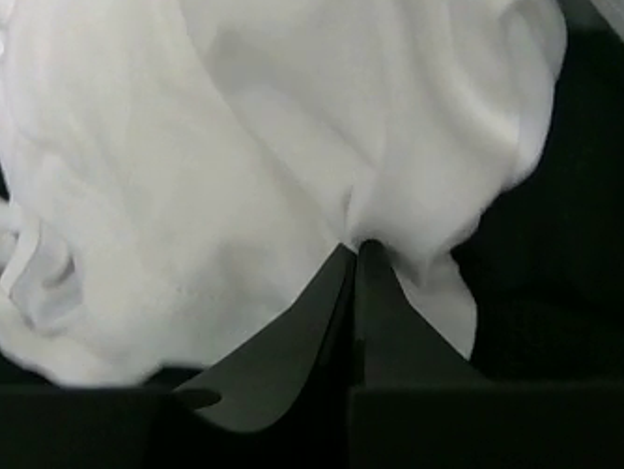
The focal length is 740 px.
[request] does the spot at (x=316, y=185) sit further than 30 cm away from the lens
(yes/no)
[reply] no
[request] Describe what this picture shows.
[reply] A dark two-fingered gripper has its tips together against a crumpled piece of white fabric lying on a dark background.
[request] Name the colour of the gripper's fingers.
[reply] Black or dark grey
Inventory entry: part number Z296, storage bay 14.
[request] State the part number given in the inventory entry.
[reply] Z296
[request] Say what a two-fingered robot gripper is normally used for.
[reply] It is normally used for grasping and moving objects.
